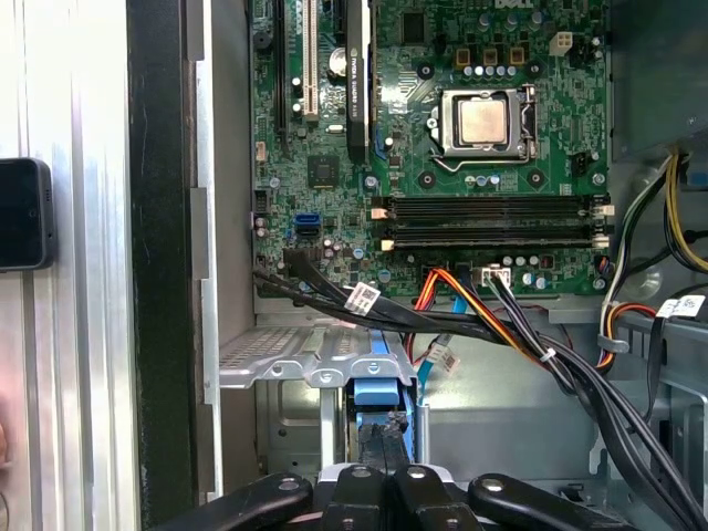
the metal drive cage near (293, 358) camera distance (millimeters): 172
closest between pixel (531, 431) and the disk near (384, 399): disk near (384, 399)
lens-to-pixel (22, 218) distance (millimeters): 308
depth reading for pixel (138, 37) (millimeters): 144
